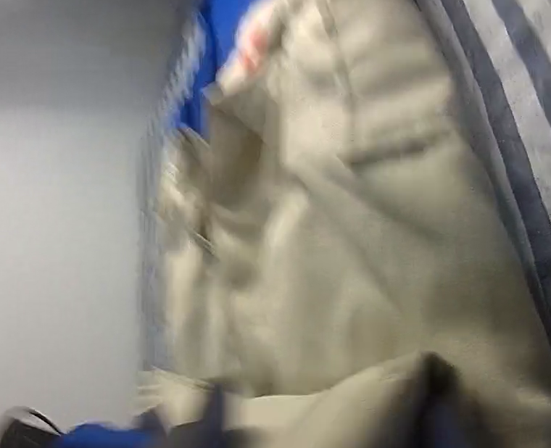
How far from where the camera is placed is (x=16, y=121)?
0.67 meters

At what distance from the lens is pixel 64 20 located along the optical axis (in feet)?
2.60

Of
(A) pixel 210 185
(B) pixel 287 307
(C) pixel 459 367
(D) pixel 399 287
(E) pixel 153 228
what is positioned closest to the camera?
(C) pixel 459 367

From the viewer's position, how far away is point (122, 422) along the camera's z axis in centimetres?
56.3

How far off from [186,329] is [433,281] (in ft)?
0.72

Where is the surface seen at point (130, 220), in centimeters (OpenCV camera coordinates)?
(-23.6, -1.0, 70.3)

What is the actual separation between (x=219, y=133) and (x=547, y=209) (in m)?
0.20

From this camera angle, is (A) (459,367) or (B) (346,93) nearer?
(A) (459,367)

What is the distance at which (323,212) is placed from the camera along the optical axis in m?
0.19

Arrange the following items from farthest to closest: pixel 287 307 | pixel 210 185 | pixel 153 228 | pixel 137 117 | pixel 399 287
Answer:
pixel 137 117 → pixel 153 228 → pixel 210 185 → pixel 287 307 → pixel 399 287

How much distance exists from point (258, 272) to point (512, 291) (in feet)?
0.53

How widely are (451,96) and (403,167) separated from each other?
31 mm

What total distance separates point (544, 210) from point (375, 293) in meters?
0.07

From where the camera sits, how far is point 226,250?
27.4 cm

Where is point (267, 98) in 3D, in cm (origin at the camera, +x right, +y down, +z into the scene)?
(-0.5, -7.1, 24.7)

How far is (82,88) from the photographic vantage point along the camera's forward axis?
0.75 m

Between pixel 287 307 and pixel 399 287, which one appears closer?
pixel 399 287

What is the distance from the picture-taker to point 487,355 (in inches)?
4.38

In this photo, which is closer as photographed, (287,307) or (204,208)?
(287,307)

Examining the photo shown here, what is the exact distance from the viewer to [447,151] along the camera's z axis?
0.451 ft

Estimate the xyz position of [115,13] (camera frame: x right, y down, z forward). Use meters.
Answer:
(-0.356, -0.465, 0.859)

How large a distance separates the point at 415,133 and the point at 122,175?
25.91 inches

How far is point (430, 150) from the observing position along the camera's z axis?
142mm
